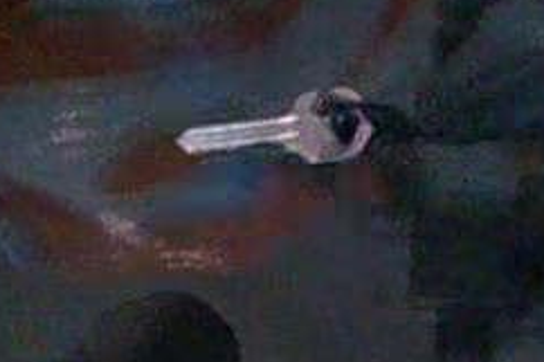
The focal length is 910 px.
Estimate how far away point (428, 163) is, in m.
0.223
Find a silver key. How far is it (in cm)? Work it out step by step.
Location: (304, 131)
Opposite edges: (183, 148), (366, 120)
Apparent span = √((366 - 183)² + (148 - 120)²) = 185 px
Real span ≈ 4.5 cm
Depth = focal length · real span / apparent span = 910 · 4.5 / 185 = 22.1 cm
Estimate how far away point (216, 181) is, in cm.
22.3
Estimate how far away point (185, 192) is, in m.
0.222
